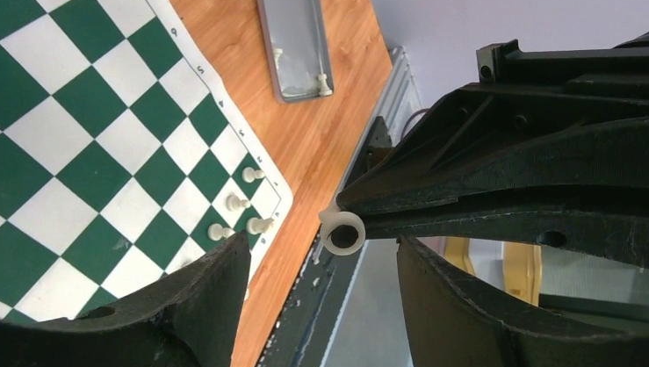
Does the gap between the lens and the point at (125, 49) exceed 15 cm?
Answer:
yes
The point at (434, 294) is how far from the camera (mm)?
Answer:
97 mm
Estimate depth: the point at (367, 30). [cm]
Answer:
65.9 cm
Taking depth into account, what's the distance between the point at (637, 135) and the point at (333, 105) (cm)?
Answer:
46.1 cm
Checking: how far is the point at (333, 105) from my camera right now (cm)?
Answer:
55.2 cm
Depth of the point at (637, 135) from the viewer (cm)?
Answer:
10.9 cm
